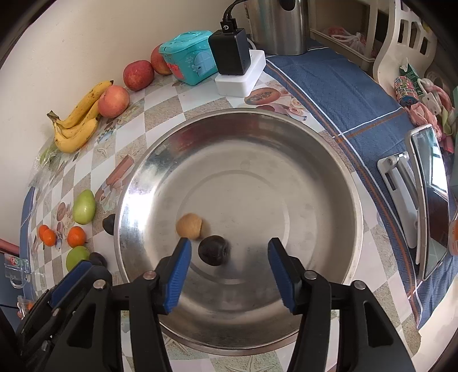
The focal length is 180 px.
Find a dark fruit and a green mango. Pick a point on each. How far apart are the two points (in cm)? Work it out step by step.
Dark fruit: pixel (213, 248), depth ≈ 14.1 cm
Green mango: pixel (85, 203), depth ≈ 18.7 cm
Gap across the image ≈ 19.3 cm
Depth gap = 18.7 − 14.1 = 4.6 cm
Distance = √(gap across the image² + depth gap²) = √(19.3² + 4.6²) = 19.8 cm
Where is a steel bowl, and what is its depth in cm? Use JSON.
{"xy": [260, 177], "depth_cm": 17.3}
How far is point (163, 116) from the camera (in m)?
0.237
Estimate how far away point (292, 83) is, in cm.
21.1
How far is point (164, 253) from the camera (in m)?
0.166
